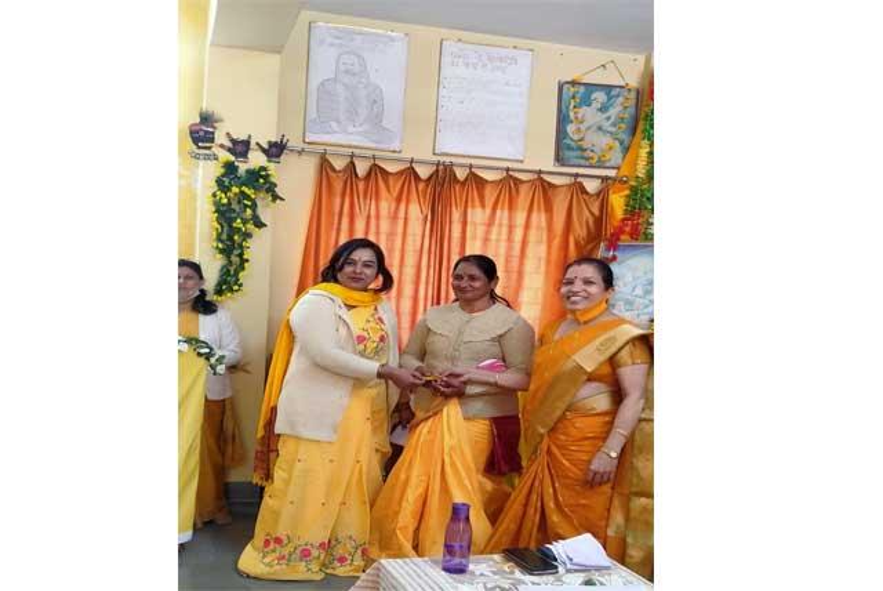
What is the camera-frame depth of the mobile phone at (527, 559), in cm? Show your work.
Opposite edges: (508, 560), (556, 560)
Real span across the view ≈ 10.3 cm
Span in the image = 556 − 508 = 48 px
Focal length ≈ 860 px
Distance from the camera = focal length × real span ÷ span in the image = 860 × 10.3 ÷ 48 = 184.5 cm
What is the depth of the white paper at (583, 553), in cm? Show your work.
Opposite edges: (545, 545), (612, 566)
Real span across the view ≈ 15.3 cm
Span in the image = √((612 − 545)² + (566 − 545)²) = 70 px
Distance from the camera = focal length × real span ÷ span in the image = 860 × 15.3 ÷ 70 = 188.0 cm
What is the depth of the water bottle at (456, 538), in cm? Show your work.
Opposite edges: (462, 502), (454, 574)
Real span across the view ≈ 15.6 cm
Span in the image = √((462 − 454)² + (574 − 502)²) = 72 px
Distance from the camera = focal length × real span ÷ span in the image = 860 × 15.6 ÷ 72 = 186.3 cm
